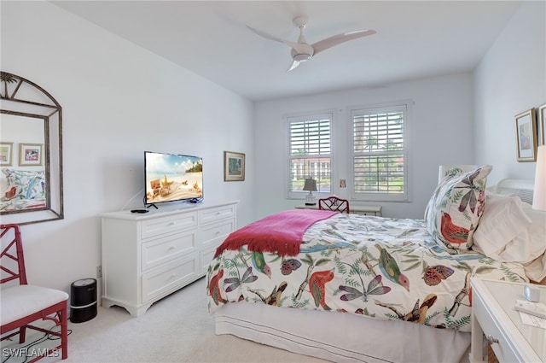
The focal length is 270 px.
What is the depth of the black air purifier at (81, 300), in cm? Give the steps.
Endpoints: (83, 278), (82, 322)
Real size: about 36.6 cm
Apparent size = sqrt((83 - 82)^2 + (322 - 278)^2) = 44 px
Distance = focal length * real size / apparent size = 270 * 36.6 / 44 = 224.6 cm
